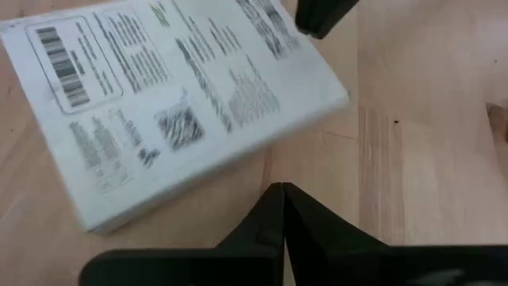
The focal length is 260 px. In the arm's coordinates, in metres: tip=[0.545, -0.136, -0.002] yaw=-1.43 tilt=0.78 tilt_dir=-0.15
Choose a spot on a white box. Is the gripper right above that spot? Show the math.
White box: pixel (168, 83)
Where the gripper would land: (279, 190)
Offset right in the image ≈ -0.049 m
Offset up in the image ≈ 0.034 m
Image right, in the arm's axes = (cos(yaw), sin(yaw)) = (cos(-1.43), sin(-1.43)) = (0.140, -0.990)
Image up, in the arm's axes = (-sin(yaw), cos(yaw)) = (0.990, 0.140)
Move = offset right * image right + offset up * image up = -0.049 * (0.140, -0.990) + 0.034 * (0.990, 0.140) = (0.027, 0.053) m
Target = tip + move = (0.545, -0.136) + (0.027, 0.053) = (0.572, -0.083) m
Length of the move = sqrt(0.027^2 + 0.053^2) = 0.059 m
Lined up (within 0.02 m)? 0.059 >= 0.02, so no
